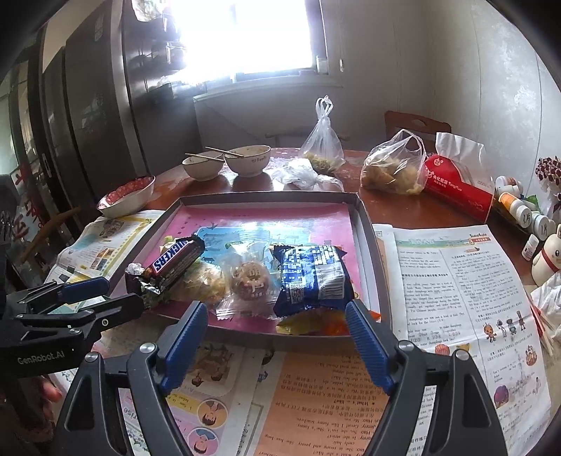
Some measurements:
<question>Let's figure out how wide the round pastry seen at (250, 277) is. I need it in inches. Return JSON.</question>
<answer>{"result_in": 1.2}</answer>
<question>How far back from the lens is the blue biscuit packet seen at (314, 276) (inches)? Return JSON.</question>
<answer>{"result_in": 6.5}</answer>
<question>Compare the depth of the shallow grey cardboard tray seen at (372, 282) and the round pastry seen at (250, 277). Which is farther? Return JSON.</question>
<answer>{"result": "shallow grey cardboard tray"}</answer>
